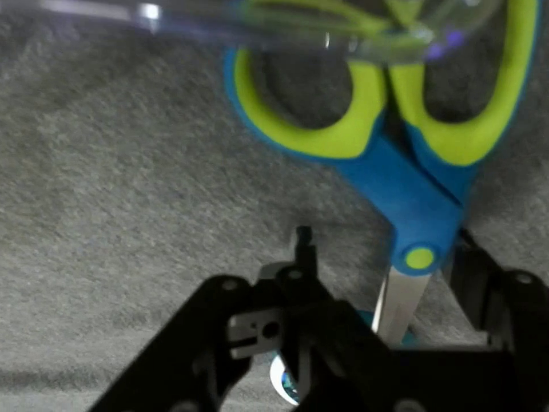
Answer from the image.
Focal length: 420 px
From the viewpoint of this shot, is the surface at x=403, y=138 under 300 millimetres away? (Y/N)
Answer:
Y
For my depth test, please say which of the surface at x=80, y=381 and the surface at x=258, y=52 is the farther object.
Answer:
The surface at x=80, y=381
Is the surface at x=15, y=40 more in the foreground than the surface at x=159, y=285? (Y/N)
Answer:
Y
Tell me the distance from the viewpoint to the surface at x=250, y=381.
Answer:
261 millimetres
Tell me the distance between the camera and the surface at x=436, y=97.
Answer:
129 millimetres
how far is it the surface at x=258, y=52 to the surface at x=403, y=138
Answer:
52 millimetres
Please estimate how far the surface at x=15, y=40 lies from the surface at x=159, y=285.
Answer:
118 millimetres
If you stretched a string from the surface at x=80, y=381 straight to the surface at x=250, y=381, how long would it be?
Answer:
113 millimetres
